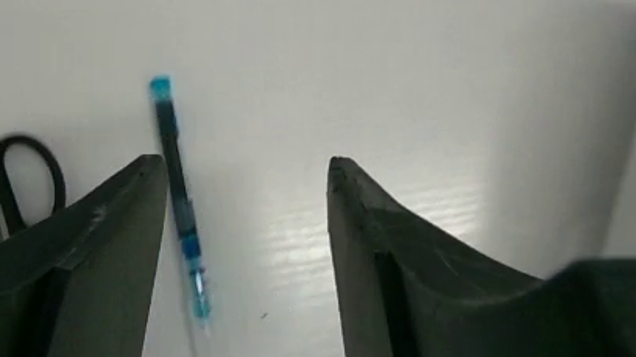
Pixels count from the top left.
**Question:** Is the gripper to the right or left of the blue marker @ (195, 286) in the image?
**Answer:** right

**Question:** Moving forward 10mm, would the gripper's fingertips stop short of the blue marker @ (195, 286)?
**Answer:** yes

